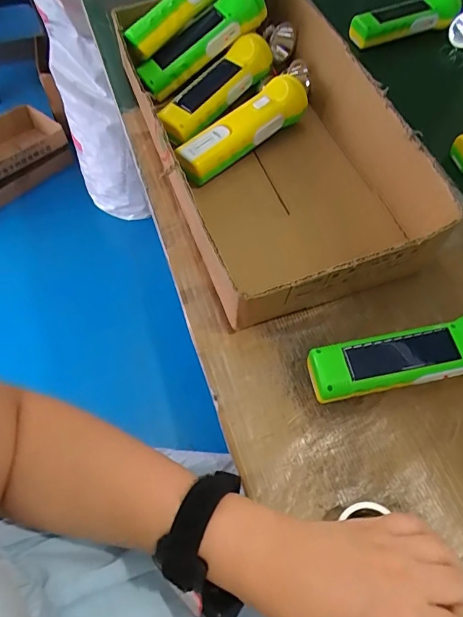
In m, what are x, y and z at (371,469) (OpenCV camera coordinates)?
(0.110, 0.126, 0.339)

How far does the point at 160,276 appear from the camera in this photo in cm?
148.4

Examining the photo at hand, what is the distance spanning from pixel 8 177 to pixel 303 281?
119.5cm

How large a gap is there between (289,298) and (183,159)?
0.644ft

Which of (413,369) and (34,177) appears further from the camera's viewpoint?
(34,177)

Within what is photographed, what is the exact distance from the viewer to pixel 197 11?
0.50 meters

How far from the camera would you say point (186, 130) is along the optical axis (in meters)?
0.46

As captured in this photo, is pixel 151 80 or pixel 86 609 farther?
pixel 151 80

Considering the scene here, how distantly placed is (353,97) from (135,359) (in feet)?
4.86

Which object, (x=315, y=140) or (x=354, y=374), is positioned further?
(x=315, y=140)

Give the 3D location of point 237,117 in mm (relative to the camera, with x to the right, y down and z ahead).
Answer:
(7, -211, 469)

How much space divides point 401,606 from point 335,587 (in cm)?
3.8

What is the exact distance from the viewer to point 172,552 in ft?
0.89

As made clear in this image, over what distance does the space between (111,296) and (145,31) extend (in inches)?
49.26

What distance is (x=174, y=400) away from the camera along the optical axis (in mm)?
1704

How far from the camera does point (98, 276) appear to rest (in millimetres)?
1628

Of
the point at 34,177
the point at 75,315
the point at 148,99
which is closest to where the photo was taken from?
the point at 148,99

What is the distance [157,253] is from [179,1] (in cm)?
95.0

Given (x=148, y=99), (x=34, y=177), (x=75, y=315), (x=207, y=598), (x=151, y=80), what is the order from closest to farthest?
1. (x=207, y=598)
2. (x=148, y=99)
3. (x=151, y=80)
4. (x=34, y=177)
5. (x=75, y=315)

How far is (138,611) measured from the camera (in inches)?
12.89

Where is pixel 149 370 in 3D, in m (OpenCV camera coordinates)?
(-0.326, 0.246, 1.745)

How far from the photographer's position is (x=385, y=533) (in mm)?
272

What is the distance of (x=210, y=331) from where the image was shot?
0.39m
